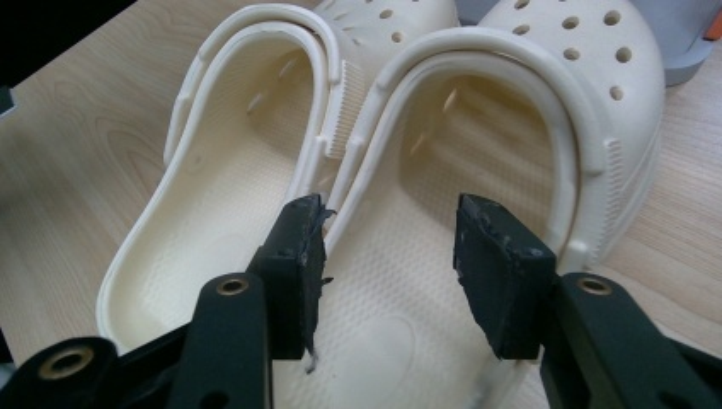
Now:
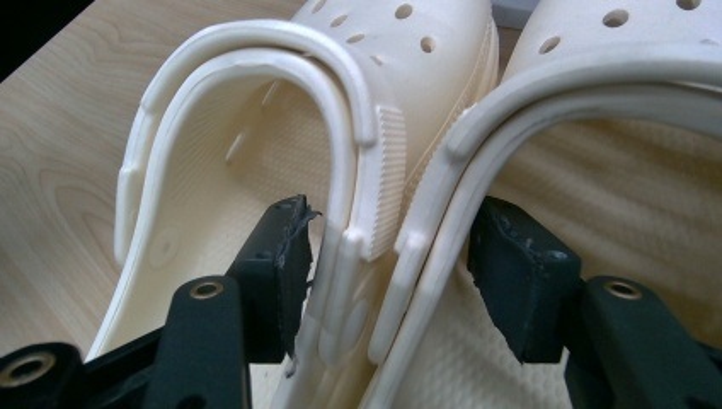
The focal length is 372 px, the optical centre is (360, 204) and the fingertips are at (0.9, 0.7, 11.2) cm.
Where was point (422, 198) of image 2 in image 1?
[362, 115]
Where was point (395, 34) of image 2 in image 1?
[375, 28]
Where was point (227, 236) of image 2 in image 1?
[241, 164]
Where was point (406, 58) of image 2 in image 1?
[378, 44]
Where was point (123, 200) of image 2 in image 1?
[176, 117]
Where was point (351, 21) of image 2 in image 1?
[348, 17]
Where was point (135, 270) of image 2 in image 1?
[176, 169]
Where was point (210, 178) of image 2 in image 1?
[235, 118]
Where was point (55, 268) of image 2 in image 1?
[102, 189]
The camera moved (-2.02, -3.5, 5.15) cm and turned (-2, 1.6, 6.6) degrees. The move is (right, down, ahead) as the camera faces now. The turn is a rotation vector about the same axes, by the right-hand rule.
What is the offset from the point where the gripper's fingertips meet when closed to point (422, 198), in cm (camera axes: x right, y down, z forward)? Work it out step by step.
Match in image 1: (362, 115)
Lens distortion: small
Corrected for the turn = (362, 115) rotated by (2, -1.6, -6.6) degrees = (341, 102)
Shift in y = 102 − 198 = -96 px
Pixels from centre = 102 − 204 = -102 px
Depth = (focal length × move down − pixels from centre × move ahead) ÷ shift = (372 × (-3.5) − (-102) × 5.15) ÷ (-96) = (-1302 − (-525.3)) ÷ (-96) = -776.7 ÷ (-96) = 8.1 cm
Right of the camera = (x − centre x) × depth ÷ focal length = (422 − 360) × 8.1 ÷ 372 = 1.3 cm
Down from the camera = (y − centre y) × depth ÷ focal length = (198 − 204) × 8.1 ÷ 372 = -0.1 cm
Offset = (right, down, depth) − fingertips = (1.3, -0.1, 8.1) − (0.9, 0.7, 11.2) = (0.4, -0.8, -3.1) cm
Would closing now pinch that exact spot? maybe
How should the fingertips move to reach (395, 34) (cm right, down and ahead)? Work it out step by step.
Match in image 1: (375, 28)
Lens distortion: small
Corrected for the turn = (375, 28) rotated by (2, -1.6, -6.6) degrees = (343, 12)
Shift in x = 343 − 395 = -52 px
Pixels from centre = 343 − 360 = -17 px
Depth = (focal length × move right − pixels from centre × move ahead) ÷ shift = (372 × (-2.02) − (-17) × 5.15) ÷ (-52) = (-751.44 − (-87.55)) ÷ (-52) = -663.89 ÷ (-52) = 12.8 cm
Right of the camera = (x − centre x) × depth ÷ focal length = (395 − 360) × 12.8 ÷ 372 = 1.2 cm
Down from the camera = (y − centre y) × depth ÷ focal length = (34 − 204) × 12.8 ÷ 372 = -5.8 cm
Offset = (right, down, depth) − fingertips = (1.2, -5.8, 12.8) − (0.9, 0.7, 11.2) = (0.3, -6.5, 1.6) cm
Would closing now pinch that exact spot? no
